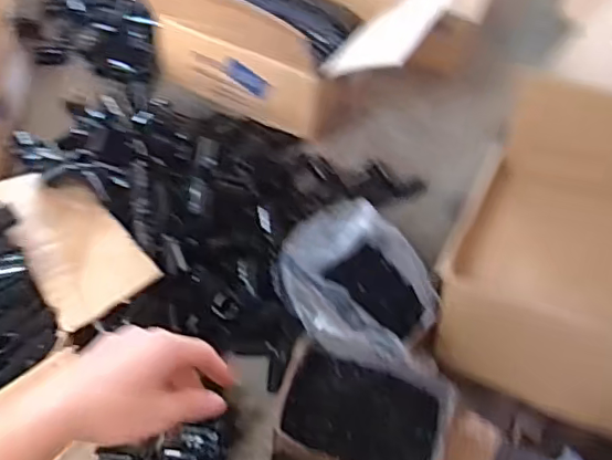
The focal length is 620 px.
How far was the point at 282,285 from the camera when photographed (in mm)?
873

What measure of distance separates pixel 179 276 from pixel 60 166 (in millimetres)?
235

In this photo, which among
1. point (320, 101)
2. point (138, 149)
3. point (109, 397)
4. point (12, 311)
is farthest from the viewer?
point (320, 101)

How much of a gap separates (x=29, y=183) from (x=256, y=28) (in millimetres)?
430

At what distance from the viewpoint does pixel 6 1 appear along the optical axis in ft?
3.544

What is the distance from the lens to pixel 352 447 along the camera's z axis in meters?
0.794

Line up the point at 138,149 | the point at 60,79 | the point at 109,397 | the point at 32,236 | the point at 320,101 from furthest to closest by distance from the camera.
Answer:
the point at 60,79
the point at 320,101
the point at 138,149
the point at 32,236
the point at 109,397

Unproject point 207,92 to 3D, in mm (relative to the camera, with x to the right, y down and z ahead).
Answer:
(-174, -242, 1092)

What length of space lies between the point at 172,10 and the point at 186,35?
45mm

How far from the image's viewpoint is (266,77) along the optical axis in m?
1.048

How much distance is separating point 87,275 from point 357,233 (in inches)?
14.56

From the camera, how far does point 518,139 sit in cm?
97.8

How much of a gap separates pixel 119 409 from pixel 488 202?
758 mm

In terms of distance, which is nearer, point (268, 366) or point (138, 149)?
point (268, 366)

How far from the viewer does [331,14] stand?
3.953ft

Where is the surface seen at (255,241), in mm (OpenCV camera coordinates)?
(-72, 17, 894)

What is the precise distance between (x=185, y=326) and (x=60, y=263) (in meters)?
0.186

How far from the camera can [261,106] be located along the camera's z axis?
106.8 centimetres

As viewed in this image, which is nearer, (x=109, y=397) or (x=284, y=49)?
(x=109, y=397)

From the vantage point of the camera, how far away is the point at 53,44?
1199 mm

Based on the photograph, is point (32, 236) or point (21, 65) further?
point (21, 65)

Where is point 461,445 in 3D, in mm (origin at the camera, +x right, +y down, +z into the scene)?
(220, 305, 880)

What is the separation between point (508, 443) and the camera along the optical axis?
855mm
